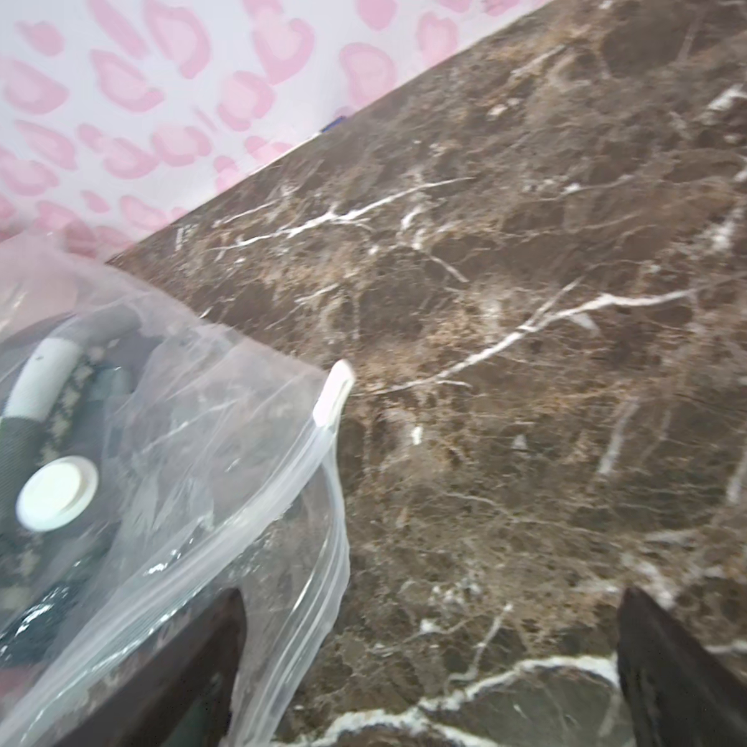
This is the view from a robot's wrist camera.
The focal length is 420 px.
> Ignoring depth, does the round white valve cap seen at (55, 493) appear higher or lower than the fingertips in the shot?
Higher
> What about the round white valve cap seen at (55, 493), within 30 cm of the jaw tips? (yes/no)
No
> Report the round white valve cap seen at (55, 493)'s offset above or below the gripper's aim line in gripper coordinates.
Down by 13.4 cm
